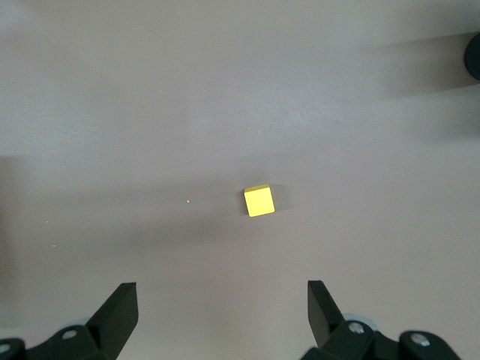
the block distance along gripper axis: 38.8 cm
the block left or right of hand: Right
